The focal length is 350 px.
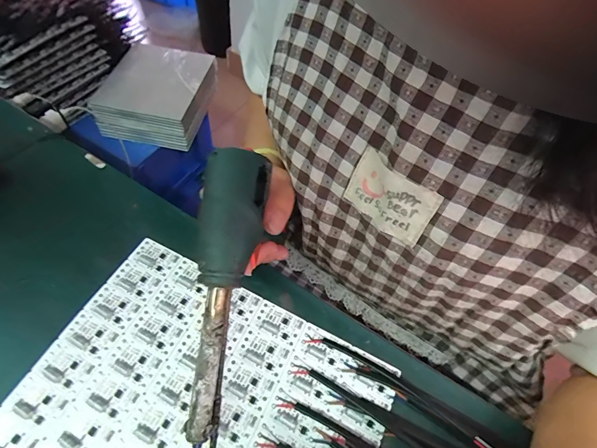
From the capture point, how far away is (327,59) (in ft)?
0.770

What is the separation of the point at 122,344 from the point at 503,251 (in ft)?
0.848

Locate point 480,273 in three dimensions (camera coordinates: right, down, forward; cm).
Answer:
(10.6, 2.9, 21.2)

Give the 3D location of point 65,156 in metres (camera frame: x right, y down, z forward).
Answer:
(-0.238, -0.069, 0.342)

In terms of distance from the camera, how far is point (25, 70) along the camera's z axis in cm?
66.1

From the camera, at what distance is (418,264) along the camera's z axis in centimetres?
22.9

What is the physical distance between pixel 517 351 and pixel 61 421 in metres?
0.318

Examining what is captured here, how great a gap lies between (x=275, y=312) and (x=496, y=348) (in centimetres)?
16.5

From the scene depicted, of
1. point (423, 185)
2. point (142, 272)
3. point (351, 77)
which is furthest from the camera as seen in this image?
point (142, 272)

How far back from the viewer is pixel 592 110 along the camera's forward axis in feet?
0.513

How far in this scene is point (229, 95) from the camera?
1716 mm

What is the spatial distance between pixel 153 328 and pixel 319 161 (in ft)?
0.578

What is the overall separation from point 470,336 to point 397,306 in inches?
2.15

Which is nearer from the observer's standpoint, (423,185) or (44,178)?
(423,185)

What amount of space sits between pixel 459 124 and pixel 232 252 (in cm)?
14.0

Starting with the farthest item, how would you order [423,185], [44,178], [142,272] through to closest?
[44,178], [142,272], [423,185]

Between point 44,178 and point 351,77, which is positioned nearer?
point 351,77

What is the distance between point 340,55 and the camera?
0.229 meters

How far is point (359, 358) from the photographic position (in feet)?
0.888

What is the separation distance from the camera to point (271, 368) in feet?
0.847

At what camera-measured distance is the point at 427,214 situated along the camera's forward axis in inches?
8.25

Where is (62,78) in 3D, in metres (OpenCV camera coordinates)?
(-0.520, -0.320, 0.737)

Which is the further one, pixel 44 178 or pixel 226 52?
pixel 226 52
